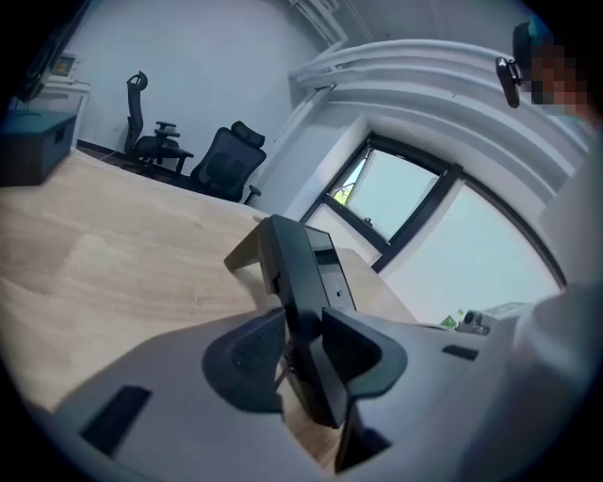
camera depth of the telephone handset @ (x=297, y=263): 11 cm
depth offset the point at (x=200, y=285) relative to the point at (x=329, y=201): -127 cm
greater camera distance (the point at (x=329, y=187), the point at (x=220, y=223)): The point at (x=329, y=187)
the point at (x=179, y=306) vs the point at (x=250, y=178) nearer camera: The point at (x=179, y=306)
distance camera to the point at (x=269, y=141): 170 cm
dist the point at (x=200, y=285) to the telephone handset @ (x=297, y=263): 10 cm
